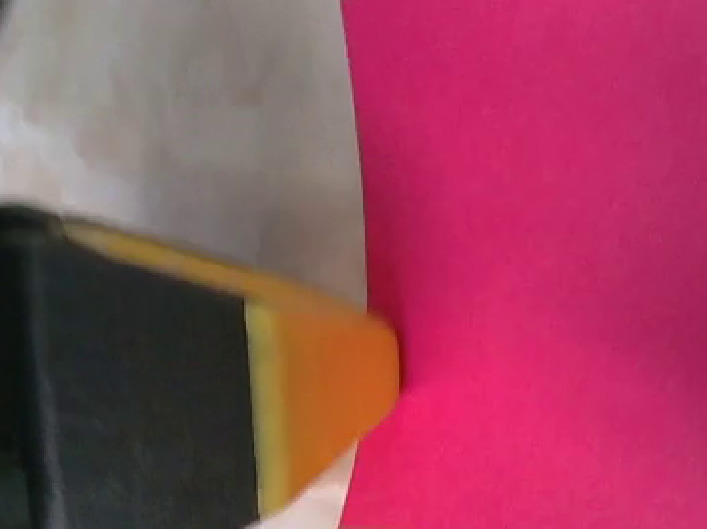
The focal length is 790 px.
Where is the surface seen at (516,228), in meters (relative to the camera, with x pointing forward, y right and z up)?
(0.130, 0.027, 0.006)

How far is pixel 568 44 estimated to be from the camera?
0.121 m

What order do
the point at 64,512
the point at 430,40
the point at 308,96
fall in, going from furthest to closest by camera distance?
the point at 308,96, the point at 430,40, the point at 64,512

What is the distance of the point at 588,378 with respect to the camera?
4.81 inches

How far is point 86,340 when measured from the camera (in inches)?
4.08

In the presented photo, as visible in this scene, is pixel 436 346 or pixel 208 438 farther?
pixel 436 346

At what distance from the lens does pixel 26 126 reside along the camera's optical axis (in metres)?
0.250

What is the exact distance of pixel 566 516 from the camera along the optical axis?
4.97 inches

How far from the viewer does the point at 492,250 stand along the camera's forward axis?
133mm

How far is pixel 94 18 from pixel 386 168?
0.377 ft

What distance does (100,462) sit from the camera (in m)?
0.105

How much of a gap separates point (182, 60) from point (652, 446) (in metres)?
0.137

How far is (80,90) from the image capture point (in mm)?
225

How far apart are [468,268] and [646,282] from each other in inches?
1.25

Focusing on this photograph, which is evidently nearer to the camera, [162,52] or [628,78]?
[628,78]

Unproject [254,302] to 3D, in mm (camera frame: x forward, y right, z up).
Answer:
(116, -14, -6)

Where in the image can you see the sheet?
(664, 266)
